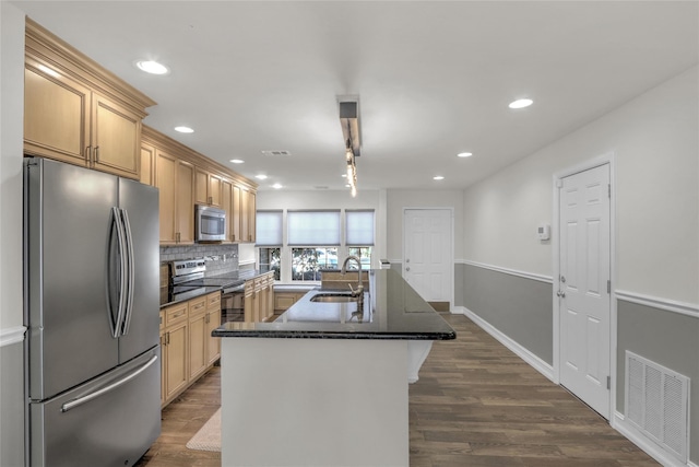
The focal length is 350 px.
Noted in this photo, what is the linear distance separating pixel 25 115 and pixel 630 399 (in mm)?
4076

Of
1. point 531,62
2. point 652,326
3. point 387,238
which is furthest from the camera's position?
point 387,238

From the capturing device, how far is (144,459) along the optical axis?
232cm

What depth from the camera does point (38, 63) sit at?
1708mm

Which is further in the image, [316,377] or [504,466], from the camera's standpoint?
[504,466]

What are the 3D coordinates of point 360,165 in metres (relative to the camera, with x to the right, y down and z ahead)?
(0.16, -0.92, 4.73)

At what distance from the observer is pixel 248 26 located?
1637 millimetres

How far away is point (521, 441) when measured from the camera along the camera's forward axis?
252 centimetres

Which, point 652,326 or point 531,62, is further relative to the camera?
point 652,326

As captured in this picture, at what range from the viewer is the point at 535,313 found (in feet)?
12.9

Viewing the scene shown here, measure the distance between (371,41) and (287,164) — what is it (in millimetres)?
2997

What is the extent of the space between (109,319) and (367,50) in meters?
2.05

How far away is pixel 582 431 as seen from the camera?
8.70 ft

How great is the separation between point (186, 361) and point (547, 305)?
3.67m

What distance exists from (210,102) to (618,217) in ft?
10.5

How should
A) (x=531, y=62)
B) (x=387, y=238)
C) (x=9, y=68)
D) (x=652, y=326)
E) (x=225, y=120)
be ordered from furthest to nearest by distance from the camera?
(x=387, y=238) → (x=225, y=120) → (x=652, y=326) → (x=531, y=62) → (x=9, y=68)

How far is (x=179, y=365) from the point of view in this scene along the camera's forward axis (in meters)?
3.13

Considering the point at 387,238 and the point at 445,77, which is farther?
the point at 387,238

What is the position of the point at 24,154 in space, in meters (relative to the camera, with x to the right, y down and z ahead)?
(-1.56, -0.38, 1.67)

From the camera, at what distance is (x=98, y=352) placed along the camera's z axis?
1.88 m

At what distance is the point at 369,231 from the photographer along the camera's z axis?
22.9 ft

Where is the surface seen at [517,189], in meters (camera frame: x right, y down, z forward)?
(2.18, -0.57, 4.51)

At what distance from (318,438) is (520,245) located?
11.6ft
